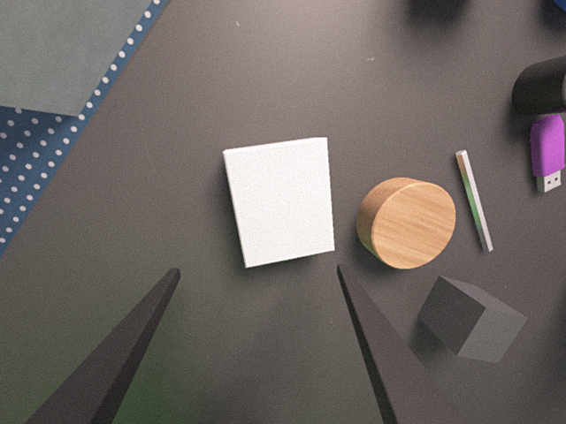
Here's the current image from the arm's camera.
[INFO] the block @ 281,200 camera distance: 11 cm
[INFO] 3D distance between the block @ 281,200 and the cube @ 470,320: 14 cm
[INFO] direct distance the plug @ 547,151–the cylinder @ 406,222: 11 cm
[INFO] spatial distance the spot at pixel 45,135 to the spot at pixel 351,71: 97 cm
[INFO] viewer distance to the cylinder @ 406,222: 13 cm
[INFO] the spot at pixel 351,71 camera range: 13 cm
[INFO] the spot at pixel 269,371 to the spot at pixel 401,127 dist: 18 cm
